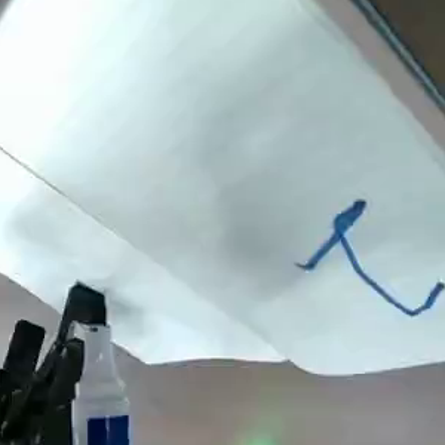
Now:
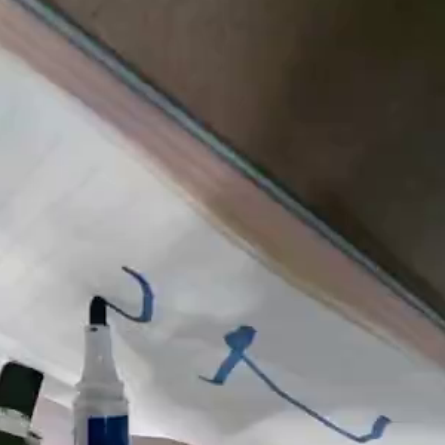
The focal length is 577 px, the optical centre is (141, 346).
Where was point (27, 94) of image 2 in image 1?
[286, 13]
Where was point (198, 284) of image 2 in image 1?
[338, 167]
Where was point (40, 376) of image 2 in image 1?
[103, 301]
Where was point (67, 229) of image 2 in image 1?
[248, 125]
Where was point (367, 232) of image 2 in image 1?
out of view
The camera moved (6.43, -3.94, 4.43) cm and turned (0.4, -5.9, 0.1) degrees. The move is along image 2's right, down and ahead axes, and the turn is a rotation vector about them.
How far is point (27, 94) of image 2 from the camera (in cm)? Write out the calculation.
Same point in image 1: (286, 13)
Lens distortion: too large to triangulate
Estimated depth ≈ 8.5 cm
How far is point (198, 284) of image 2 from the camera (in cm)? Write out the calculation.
Same point in image 1: (338, 167)
Lens distortion: small
With the camera's turn undone = (338, 167) rotated by (-0.4, 5.9, -0.1) degrees = (406, 164)
Shift in x = 406 − 198 = 208 px
Pixels from centre = 406 − 141 = 265 px
Depth = (focal length × move right − pixels from centre × move ahead) / shift = (577 × 6.43 − 265 × 4.43) / 208 = (3710.11 − 1173.95) / 208 = 2536.16 / 208 = 12.2 cm
